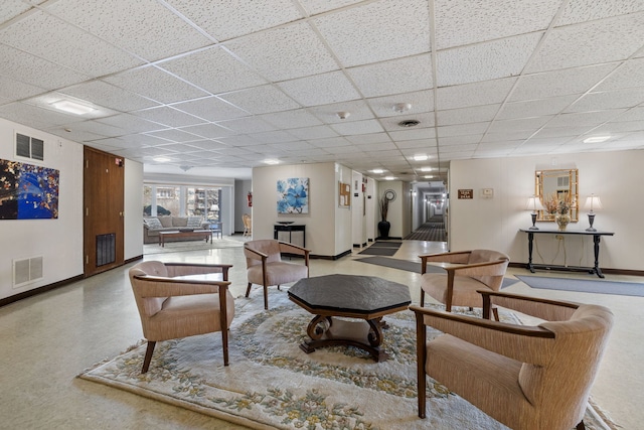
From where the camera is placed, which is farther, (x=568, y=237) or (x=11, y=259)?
(x=568, y=237)

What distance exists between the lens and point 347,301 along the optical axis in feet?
8.02

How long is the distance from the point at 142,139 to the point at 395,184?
9.33m

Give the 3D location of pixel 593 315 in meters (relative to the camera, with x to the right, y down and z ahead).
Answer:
(1.24, 0.46, 1.31)

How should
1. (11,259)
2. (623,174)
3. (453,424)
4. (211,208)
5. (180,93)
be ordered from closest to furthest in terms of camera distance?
(453,424) → (180,93) → (11,259) → (623,174) → (211,208)

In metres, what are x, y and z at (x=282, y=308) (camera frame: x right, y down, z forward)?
(-0.50, 1.17, 3.57)

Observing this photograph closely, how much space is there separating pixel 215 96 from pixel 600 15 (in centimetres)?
315

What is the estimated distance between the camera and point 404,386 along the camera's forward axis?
202 centimetres

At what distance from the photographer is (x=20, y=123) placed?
3.96 meters

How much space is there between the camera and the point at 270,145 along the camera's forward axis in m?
5.39

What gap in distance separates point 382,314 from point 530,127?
3777 millimetres

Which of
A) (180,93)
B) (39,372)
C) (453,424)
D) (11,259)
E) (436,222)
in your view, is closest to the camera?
(453,424)

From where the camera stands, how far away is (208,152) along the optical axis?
6.11 metres

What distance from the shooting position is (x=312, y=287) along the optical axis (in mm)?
2865

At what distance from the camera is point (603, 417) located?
1.75 meters

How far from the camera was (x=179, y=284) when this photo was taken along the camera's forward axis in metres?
2.19

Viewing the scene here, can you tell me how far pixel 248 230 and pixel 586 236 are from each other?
37.3 feet

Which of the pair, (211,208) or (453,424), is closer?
(453,424)

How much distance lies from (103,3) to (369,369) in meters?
3.01

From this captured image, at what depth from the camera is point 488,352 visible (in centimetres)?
165

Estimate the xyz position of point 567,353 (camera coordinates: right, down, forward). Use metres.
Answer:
(1.03, 0.58, 1.21)

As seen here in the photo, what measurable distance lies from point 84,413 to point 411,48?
3.31m

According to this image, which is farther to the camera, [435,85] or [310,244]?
[310,244]
